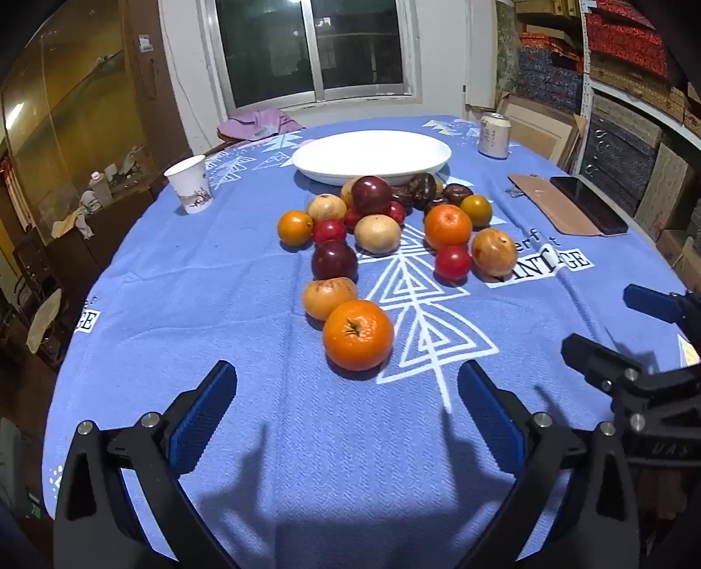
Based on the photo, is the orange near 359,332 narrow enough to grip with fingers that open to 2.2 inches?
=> Yes
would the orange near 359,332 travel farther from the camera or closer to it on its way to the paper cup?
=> farther
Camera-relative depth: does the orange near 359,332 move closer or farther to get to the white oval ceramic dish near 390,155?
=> farther
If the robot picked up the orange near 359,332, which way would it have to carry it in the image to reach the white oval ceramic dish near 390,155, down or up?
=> up
